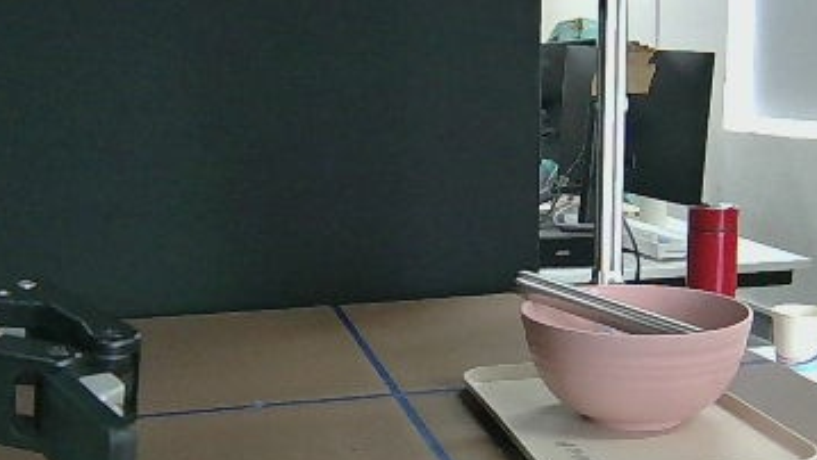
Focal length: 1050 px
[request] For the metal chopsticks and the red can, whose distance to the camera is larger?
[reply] the red can
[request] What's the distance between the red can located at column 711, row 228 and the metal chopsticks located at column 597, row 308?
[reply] 49.9 centimeters
